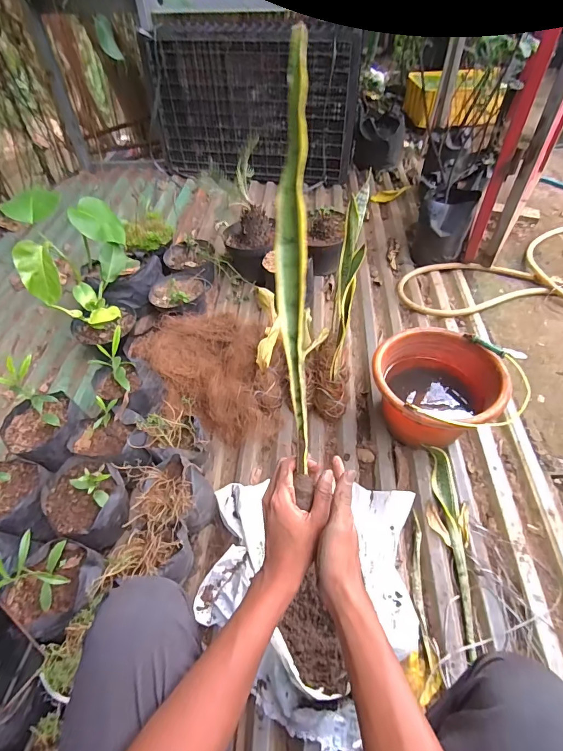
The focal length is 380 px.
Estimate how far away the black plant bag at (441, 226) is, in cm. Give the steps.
Edges: (454, 186), (426, 265)
Actual size ~ 28.4 cm
Apparent size = sqrt((454 - 426)**2 + (265 - 186)**2) = 84 px
Distance = focal length * actual size / apparent size = 380 * 28.4 / 84 = 128.5 cm
